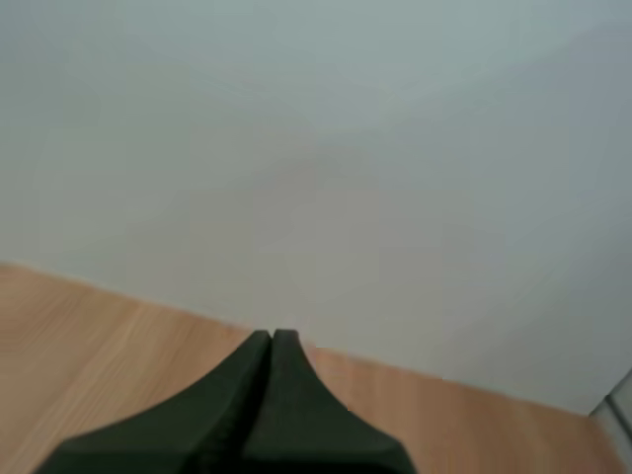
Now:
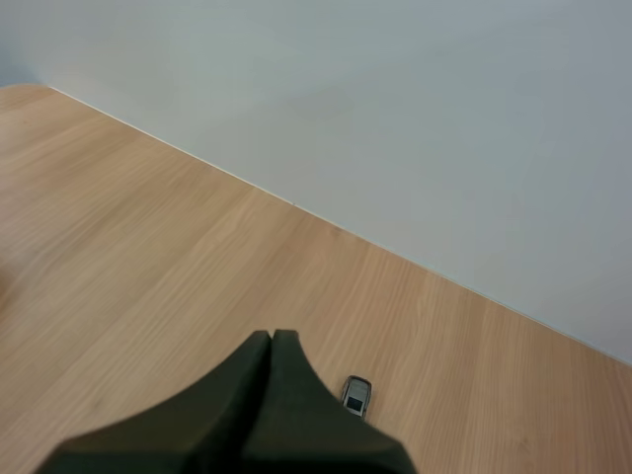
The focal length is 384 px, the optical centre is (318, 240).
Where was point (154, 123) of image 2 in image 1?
[26, 255]
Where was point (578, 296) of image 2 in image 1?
[443, 344]
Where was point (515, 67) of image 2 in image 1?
[343, 175]
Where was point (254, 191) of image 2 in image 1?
[142, 305]
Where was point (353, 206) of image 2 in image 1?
[240, 304]
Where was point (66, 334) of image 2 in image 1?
out of view
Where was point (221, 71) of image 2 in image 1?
[95, 200]
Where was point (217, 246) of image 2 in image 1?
[106, 369]
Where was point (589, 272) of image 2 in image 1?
[444, 322]
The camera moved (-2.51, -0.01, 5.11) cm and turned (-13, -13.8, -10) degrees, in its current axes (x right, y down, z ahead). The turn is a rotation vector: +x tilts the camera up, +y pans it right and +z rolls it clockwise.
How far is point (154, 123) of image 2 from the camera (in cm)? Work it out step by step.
Match in image 1: (26, 255)
Lens distortion: small
With the camera's turn undone = (26, 255) rotated by (13, 13.8, 10) degrees = (154, 132)
Shift in y = 132 - 123 = 9 px, too small to triangulate
Estimated depth ~ 55.3 cm
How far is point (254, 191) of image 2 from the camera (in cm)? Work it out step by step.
Match in image 1: (142, 305)
Lens distortion: small
With the camera's turn undone = (142, 305) rotated by (13, 13.8, 10) degrees = (245, 194)
Shift in x = 245 - 254 = -9 px, too small to triangulate
Estimated depth ~ 54.0 cm
